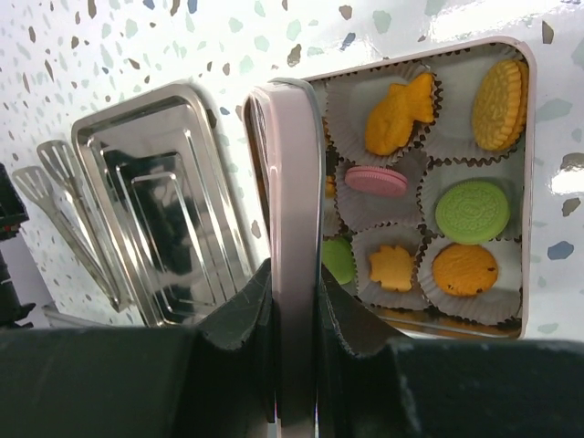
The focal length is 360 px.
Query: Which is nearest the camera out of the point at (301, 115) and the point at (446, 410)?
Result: the point at (446, 410)
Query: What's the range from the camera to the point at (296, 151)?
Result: 8.7 centimeters
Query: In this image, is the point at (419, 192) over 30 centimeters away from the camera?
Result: no
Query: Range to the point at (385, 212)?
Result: 27.1 centimeters
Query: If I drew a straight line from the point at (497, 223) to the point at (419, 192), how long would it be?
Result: 5.3 centimeters
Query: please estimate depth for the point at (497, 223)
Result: 22.5 centimeters
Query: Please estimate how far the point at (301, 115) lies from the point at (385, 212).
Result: 19.5 centimeters
